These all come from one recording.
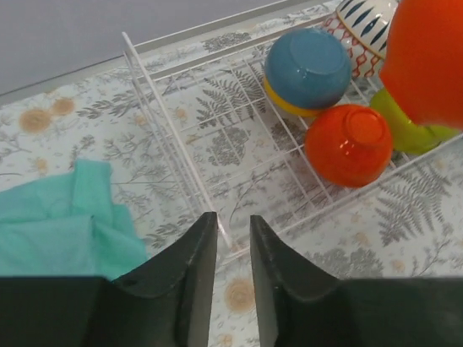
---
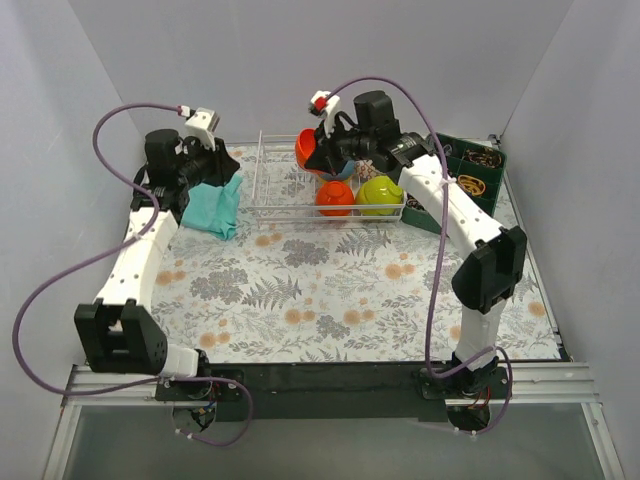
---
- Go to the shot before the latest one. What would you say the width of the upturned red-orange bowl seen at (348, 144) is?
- 10.4 cm
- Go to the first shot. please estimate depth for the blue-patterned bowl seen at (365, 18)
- 43.1 cm
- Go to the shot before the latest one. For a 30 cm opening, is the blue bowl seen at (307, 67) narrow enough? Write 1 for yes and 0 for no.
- 1
